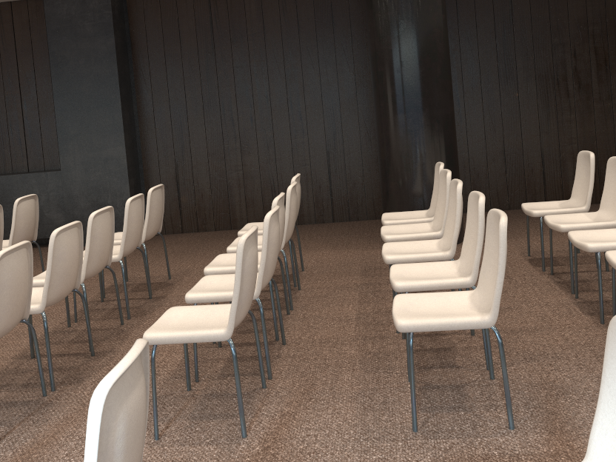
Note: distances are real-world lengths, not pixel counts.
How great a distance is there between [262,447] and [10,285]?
4.81ft

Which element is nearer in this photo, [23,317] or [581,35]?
[23,317]

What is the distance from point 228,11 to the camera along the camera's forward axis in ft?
25.4

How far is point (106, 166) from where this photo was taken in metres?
7.84

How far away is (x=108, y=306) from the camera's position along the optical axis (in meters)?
5.36

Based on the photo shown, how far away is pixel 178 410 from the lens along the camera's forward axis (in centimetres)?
343

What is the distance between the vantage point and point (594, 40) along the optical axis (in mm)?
7460

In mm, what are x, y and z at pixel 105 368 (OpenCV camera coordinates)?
(-1221, 815, 4067)

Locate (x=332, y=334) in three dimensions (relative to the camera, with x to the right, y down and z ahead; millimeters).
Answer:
(157, 647, 4297)

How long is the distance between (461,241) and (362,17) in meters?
3.03

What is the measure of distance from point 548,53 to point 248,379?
575cm

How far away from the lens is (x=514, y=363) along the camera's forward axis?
3617 millimetres

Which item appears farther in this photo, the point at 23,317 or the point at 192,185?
the point at 192,185

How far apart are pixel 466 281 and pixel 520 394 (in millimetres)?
599

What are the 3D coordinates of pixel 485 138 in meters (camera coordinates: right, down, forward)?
(2.15, -1.11, 7.81)

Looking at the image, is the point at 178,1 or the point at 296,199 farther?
the point at 178,1

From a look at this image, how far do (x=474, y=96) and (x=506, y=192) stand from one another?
1.22m

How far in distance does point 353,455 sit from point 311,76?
5685mm

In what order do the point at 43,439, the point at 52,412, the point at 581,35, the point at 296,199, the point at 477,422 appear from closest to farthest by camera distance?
1. the point at 477,422
2. the point at 43,439
3. the point at 52,412
4. the point at 296,199
5. the point at 581,35

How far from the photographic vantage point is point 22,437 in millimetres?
3286

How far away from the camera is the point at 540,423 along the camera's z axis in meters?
2.99

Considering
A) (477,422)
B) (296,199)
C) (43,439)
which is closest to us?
(477,422)

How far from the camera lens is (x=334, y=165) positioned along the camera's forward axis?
8.01 meters
